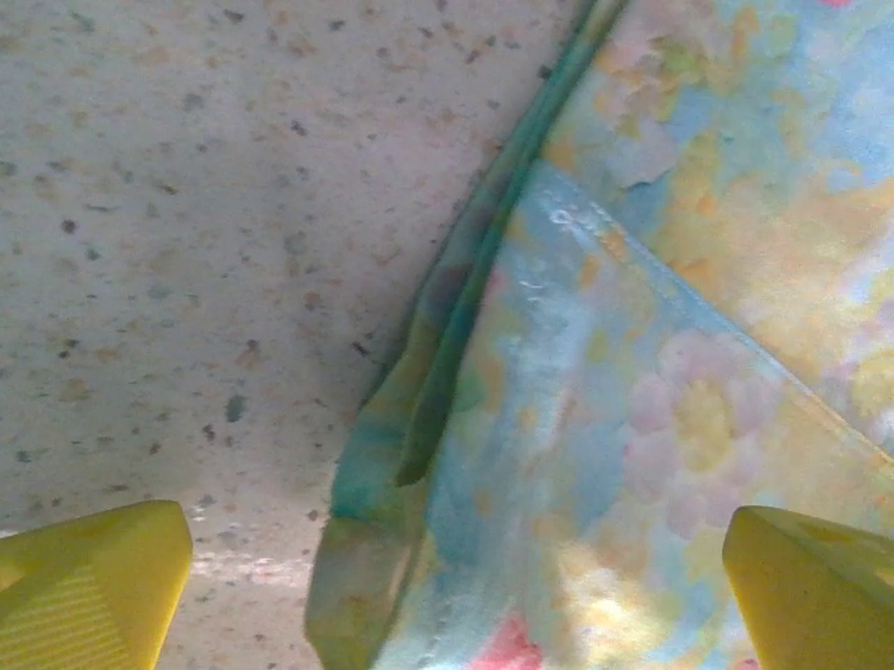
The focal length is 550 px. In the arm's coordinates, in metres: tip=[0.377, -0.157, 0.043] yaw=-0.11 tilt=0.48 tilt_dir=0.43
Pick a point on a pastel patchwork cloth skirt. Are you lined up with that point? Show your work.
Pastel patchwork cloth skirt: at (647, 349)
Where the gripper would land: (434, 507)
Error right in the image ≈ 0.064 m
Error up in the image ≈ 0.020 m
Image right, in the arm's axes = (cos(yaw), sin(yaw)) = (cos(-0.11), sin(-0.11)) = (0.994, -0.110)
Image up, in the arm's axes = (-sin(yaw), cos(yaw)) = (0.110, 0.994)
Move = error right * image right + error up * image up = 0.064 * (0.994, -0.110) + 0.020 * (0.110, 0.994) = (0.066, 0.013) m
New position = tip + move = (0.377, -0.157) + (0.066, 0.013) = (0.443, -0.144) m
Length of the move = sqrt(0.066^2 + 0.013^2) = 0.067 m
Lined up (within 0.02 m)? 0.067 >= 0.02, so no
